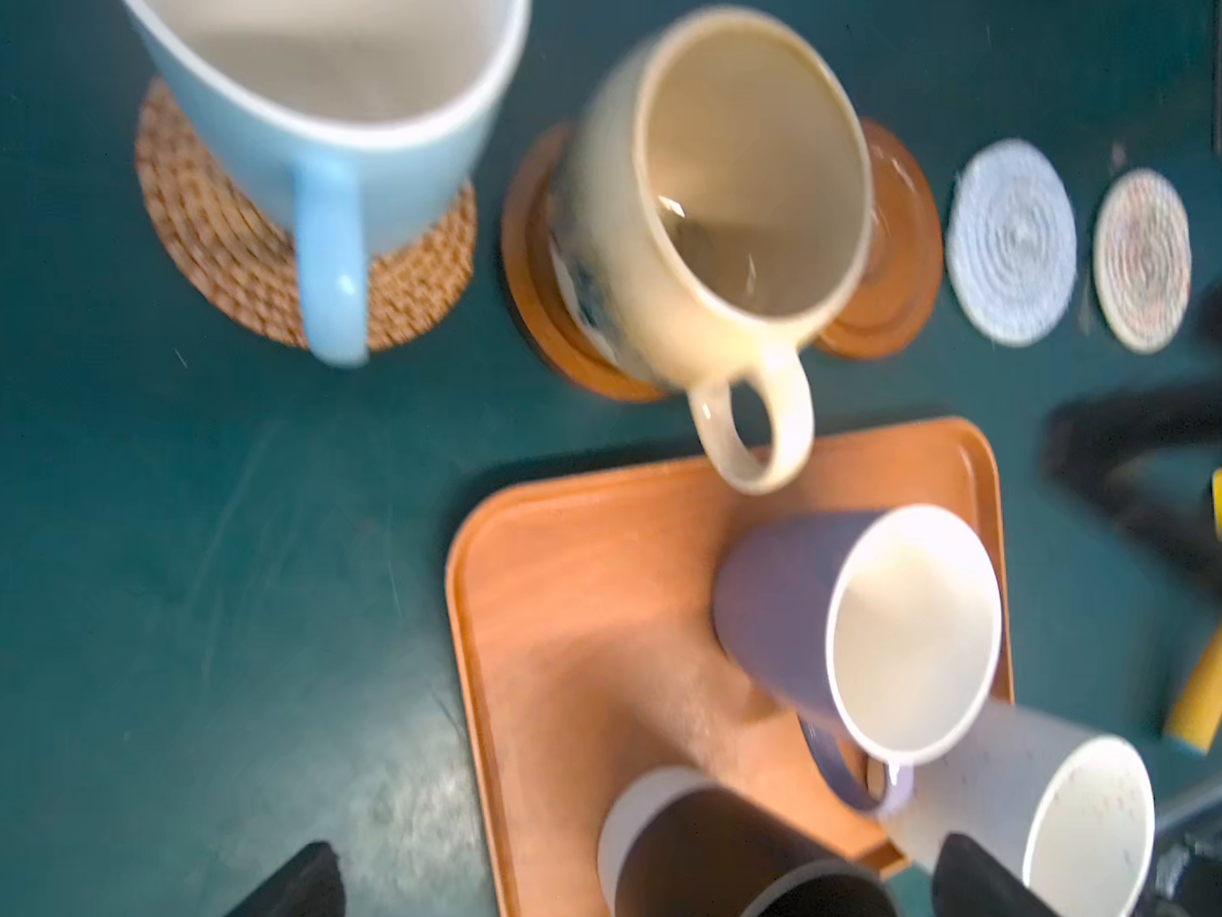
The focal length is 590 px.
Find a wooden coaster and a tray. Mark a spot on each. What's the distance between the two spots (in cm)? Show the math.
Wooden coaster: pixel (890, 308), depth ≈ 30.8 cm
Tray: pixel (602, 684), depth ≈ 26.1 cm
Gap across the image ≈ 22.3 cm
Depth gap = 30.8 - 26.1 = 4.7 cm
Straight-line distance = √(gap across the image² + depth gap²) = √(22.3² + 4.7²) = 22.8 cm
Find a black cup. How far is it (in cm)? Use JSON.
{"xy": [743, 913], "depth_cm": 17.4}
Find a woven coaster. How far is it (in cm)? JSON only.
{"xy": [225, 246], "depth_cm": 19.9}
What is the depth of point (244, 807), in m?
0.211
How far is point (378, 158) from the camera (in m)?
0.123
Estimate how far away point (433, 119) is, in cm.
12.3
